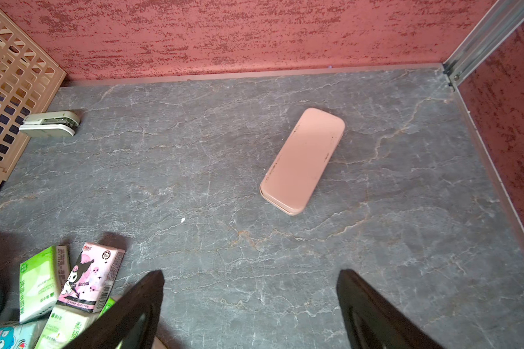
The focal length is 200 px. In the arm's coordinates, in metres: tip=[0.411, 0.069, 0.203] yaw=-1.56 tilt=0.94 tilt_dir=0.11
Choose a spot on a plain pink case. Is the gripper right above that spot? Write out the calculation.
Plain pink case: pixel (292, 176)
Spot straight below the gripper: (266, 279)
Offset right in the image ≈ 0.043 m
Offset up in the image ≈ 0.124 m
Image right, in the arm's axes = (cos(yaw), sin(yaw)) = (cos(-1.56), sin(-1.56)) = (0.011, -1.000)
Image up, in the arm's axes = (-sin(yaw), cos(yaw)) = (1.000, 0.011)
Move = offset right · image right + offset up · image up = 0.043 · (0.011, -1.000) + 0.124 · (1.000, 0.011) = (0.124, -0.042) m
Goal = tip + move = (0.411, 0.069) + (0.124, -0.042) = (0.535, 0.027) m
Length of the move = √(0.124² + (-0.042)²) = 0.131 m
Lined up (within 0.02 m)? 0.131 ≥ 0.02, so no
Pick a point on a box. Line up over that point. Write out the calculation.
Box: pixel (44, 272)
Spot straight below the gripper: (266, 279)
Offset right in the image ≈ -0.304 m
Offset up in the image ≈ 0.004 m
Image right, in the arm's axes = (cos(yaw), sin(yaw)) = (cos(-1.56), sin(-1.56)) = (0.011, -1.000)
Image up, in the arm's axes = (-sin(yaw), cos(yaw)) = (1.000, 0.011)
Move = offset right · image right + offset up · image up = -0.304 · (0.011, -1.000) + 0.004 · (1.000, 0.011) = (0.001, 0.304) m
Goal = tip + move = (0.411, 0.069) + (0.001, 0.304) = (0.412, 0.373) m
Length of the move = √(0.001² + 0.304²) = 0.304 m
Already lined up (within 0.02 m)? 0.304 ≥ 0.02, so no
